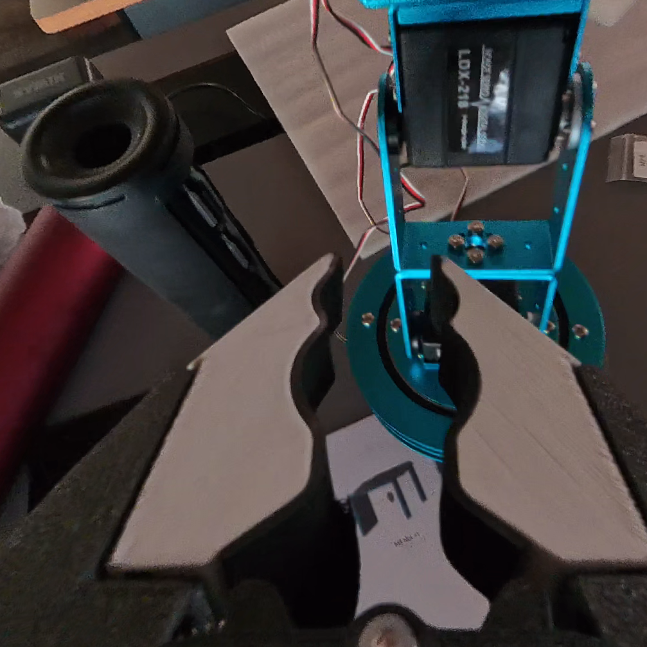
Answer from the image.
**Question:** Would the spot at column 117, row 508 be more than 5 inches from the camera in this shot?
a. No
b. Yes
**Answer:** a. No

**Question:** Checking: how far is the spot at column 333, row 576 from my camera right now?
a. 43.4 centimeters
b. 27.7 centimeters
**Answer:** b. 27.7 centimeters

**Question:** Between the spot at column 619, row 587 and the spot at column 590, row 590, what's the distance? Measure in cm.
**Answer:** 0.3 centimeters

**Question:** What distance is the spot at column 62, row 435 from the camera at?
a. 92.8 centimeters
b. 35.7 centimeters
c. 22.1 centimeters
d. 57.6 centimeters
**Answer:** b. 35.7 centimeters

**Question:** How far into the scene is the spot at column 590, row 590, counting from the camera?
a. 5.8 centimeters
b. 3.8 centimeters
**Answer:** a. 5.8 centimeters

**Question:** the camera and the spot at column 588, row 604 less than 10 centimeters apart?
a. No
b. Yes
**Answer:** b. Yes

